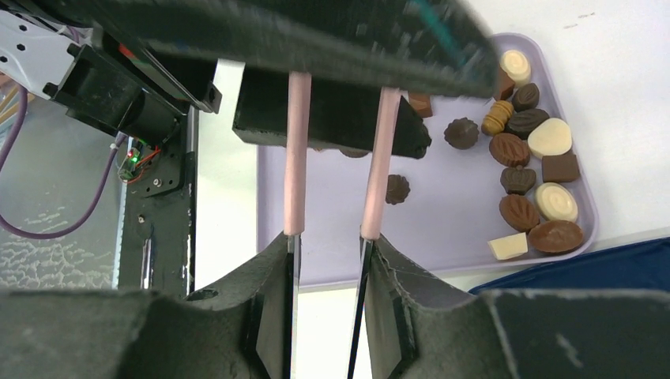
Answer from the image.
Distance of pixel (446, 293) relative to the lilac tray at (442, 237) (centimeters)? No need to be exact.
Roughly 25 cm.
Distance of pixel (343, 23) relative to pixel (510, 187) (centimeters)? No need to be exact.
Roughly 26 cm.
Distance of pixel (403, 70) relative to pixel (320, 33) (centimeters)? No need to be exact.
Roughly 2 cm.
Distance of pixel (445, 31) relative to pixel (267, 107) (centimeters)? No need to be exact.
Roughly 8 cm.
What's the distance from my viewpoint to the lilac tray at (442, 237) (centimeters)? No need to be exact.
The depth is 31 cm.
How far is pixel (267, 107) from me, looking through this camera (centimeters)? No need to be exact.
Somewhere near 14 cm.
